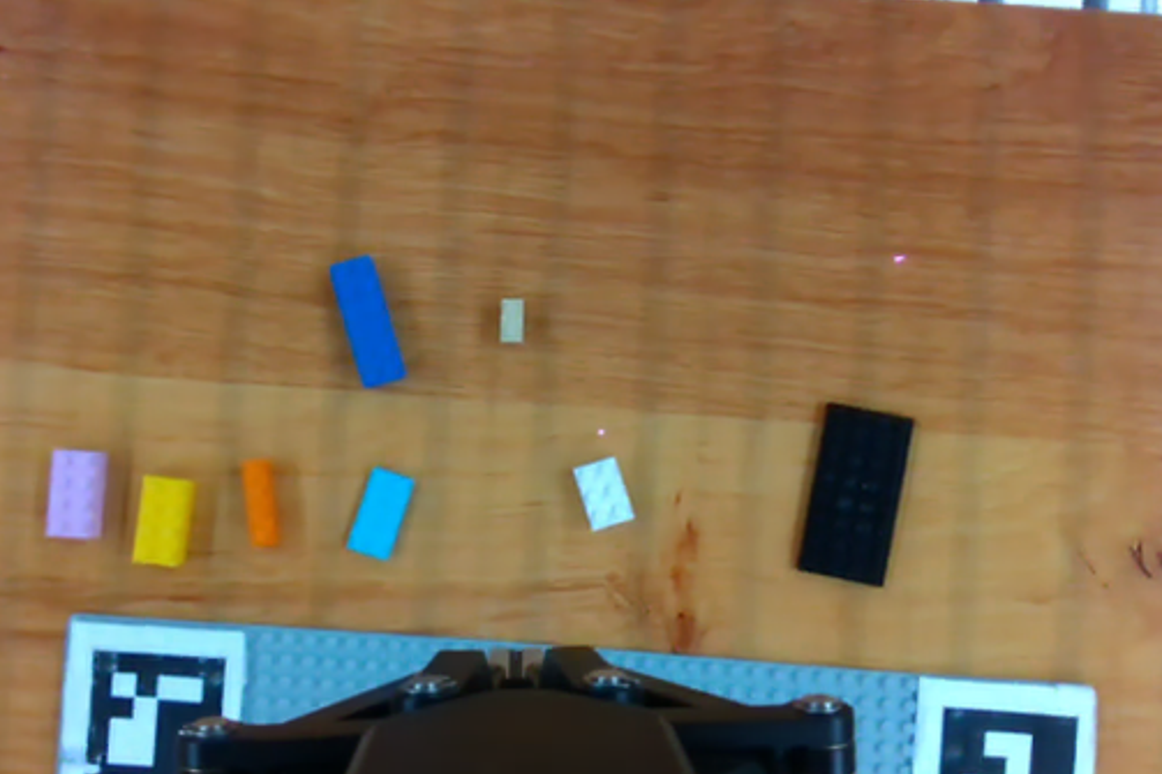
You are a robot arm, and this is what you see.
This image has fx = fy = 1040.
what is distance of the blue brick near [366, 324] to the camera 39.0 cm.
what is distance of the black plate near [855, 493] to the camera 39.1 cm.
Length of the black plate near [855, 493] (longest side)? 6.4 cm.
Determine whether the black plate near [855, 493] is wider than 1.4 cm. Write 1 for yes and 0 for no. 1
